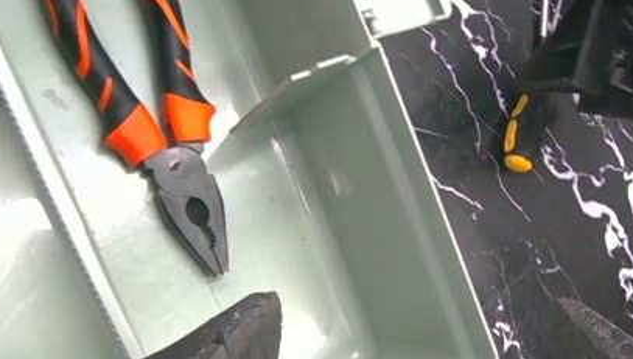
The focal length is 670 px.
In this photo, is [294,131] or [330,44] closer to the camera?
[330,44]

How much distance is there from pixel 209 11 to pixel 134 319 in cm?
16.5

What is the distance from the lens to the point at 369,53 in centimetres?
29.6

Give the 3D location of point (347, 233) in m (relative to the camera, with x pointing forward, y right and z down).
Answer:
(0.365, 0.018, 0.030)

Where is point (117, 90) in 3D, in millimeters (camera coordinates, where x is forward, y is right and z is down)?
(339, -92, -41)

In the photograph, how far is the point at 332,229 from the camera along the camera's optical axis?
37.7 cm

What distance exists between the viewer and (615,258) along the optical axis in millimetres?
459

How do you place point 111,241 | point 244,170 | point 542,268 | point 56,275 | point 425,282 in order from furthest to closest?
point 542,268, point 244,170, point 111,241, point 425,282, point 56,275

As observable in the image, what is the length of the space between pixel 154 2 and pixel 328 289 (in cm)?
17.2

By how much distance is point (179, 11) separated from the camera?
0.359 meters

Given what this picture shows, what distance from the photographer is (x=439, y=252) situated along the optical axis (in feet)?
0.977

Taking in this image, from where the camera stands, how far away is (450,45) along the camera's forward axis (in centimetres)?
43.8

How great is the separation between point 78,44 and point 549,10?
31.3cm

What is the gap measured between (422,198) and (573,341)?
0.177 meters

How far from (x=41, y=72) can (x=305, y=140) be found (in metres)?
0.130

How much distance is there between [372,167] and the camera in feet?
1.045

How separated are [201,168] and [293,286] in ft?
0.264

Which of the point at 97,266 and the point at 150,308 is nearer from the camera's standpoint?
the point at 97,266

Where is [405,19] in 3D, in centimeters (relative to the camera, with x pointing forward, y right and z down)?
(31.8, 4.2, -7.5)

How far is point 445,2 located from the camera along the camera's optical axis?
32.0 centimetres

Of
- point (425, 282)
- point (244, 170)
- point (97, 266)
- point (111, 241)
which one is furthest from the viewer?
point (244, 170)

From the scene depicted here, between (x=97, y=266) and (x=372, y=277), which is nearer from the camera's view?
(x=97, y=266)

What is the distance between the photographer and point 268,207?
1.226 feet
